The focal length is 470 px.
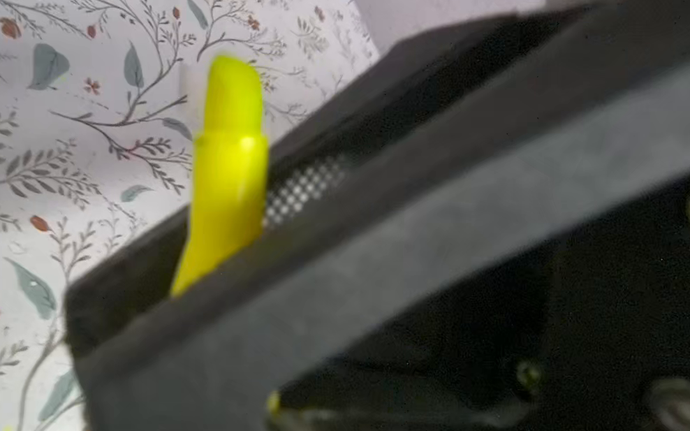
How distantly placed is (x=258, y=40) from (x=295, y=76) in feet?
0.15

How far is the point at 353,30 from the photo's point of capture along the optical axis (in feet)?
1.93

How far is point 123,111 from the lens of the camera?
269 millimetres

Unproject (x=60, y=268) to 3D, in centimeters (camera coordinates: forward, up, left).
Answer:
(20.0, -2.2, 13.6)

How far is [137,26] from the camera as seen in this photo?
0.30 metres

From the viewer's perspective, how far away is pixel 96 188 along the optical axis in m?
0.23

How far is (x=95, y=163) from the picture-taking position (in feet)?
0.78

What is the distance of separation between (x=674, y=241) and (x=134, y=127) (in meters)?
0.27

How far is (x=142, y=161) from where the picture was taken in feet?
0.87

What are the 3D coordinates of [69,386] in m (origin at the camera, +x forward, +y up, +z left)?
(0.183, -0.072, 0.123)

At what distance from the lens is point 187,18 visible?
0.35m

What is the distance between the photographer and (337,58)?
1.737ft

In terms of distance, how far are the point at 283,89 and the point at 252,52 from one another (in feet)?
0.13

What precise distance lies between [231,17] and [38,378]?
316mm
